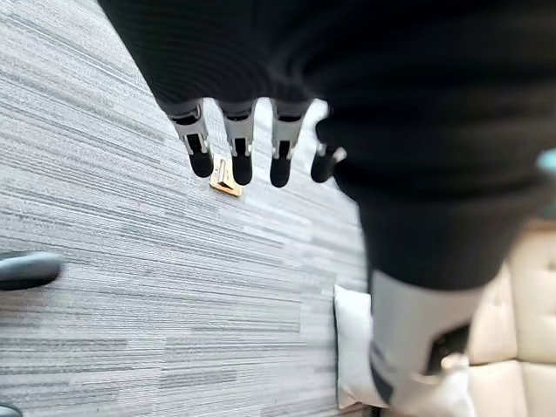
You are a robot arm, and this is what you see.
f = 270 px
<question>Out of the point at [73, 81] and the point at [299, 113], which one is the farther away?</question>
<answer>The point at [73, 81], it's more distant.</answer>
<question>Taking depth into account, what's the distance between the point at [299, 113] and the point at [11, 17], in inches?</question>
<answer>~31.3 inches</answer>
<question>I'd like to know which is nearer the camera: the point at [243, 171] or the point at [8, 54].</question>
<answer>The point at [243, 171], I think.</answer>
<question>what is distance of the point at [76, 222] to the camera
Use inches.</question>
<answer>It's about 22.7 inches away.</answer>
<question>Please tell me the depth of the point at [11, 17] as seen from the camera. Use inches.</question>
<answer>The point at [11, 17] sits about 22.8 inches away.</answer>
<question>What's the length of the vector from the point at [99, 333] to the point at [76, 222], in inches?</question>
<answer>Straight line: 9.2 inches.</answer>
